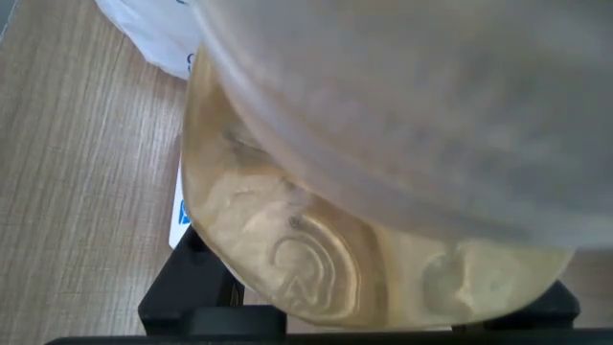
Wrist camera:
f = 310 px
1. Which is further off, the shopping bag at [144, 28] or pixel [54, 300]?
shopping bag at [144, 28]
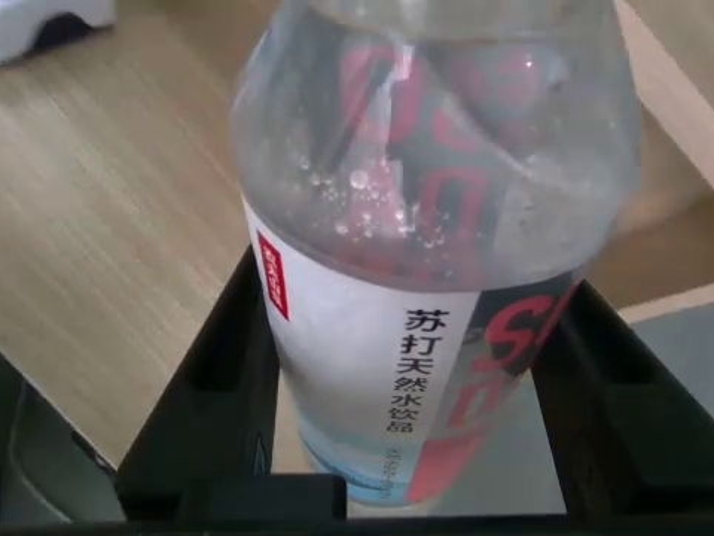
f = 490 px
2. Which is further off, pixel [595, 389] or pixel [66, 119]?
pixel [66, 119]
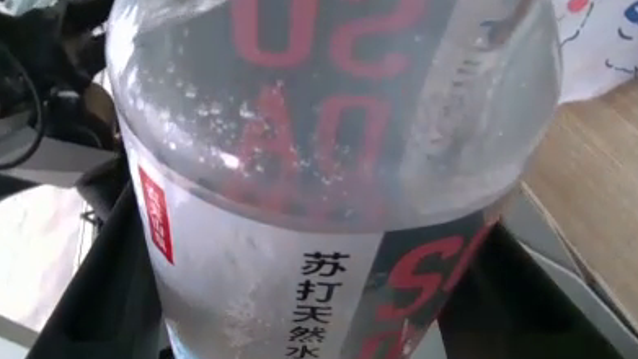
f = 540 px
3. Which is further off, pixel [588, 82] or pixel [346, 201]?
pixel [588, 82]
